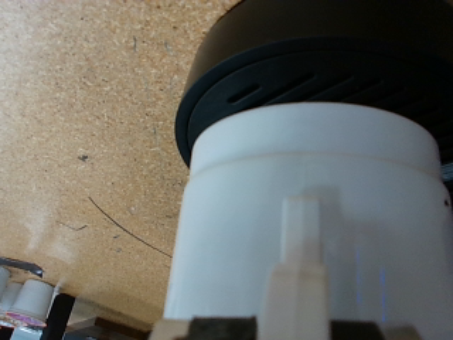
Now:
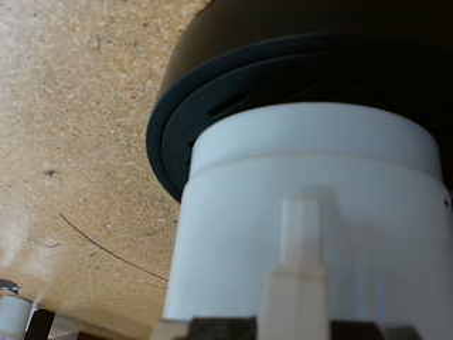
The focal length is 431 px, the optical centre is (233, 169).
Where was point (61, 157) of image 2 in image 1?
[94, 144]
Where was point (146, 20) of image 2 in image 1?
[176, 24]
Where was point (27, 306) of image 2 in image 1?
[49, 291]
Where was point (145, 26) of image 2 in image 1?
[174, 28]
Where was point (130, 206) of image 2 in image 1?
[153, 189]
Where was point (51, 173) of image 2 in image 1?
[84, 158]
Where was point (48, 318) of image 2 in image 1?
[68, 303]
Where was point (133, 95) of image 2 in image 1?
[161, 88]
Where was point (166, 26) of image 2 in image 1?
[192, 29]
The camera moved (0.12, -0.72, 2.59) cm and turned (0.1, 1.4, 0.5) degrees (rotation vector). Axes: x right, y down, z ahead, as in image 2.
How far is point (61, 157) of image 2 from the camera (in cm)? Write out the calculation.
Match in image 1: (94, 144)
Lens distortion: small
With the camera's turn undone = (94, 144) rotated by (-0.1, -1.4, -0.5) degrees = (82, 146)
Shift in x = 82 - 61 = 21 px
Pixels from centre = 82 - 233 = -151 px
Depth = (focal length * move right - pixels from centre * move ahead) / shift = (431 * 0.12 - (-151) * 2.59) / 21 = (51.72 - (-391.09)) / 21 = 442.81 / 21 = 21.1 cm
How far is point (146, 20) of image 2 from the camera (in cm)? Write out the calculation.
Match in image 1: (176, 24)
Lens distortion: small
With the camera's turn undone = (176, 24) rotated by (-0.1, -1.4, -0.5) degrees = (164, 25)
Shift in x = 164 - 146 = 18 px
Pixels from centre = 164 - 233 = -69 px
Depth = (focal length * move right - pixels from centre * move ahead) / shift = (431 * 0.12 - (-69) * 2.59) / 18 = (51.72 - (-178.71)) / 18 = 230.43 / 18 = 12.8 cm
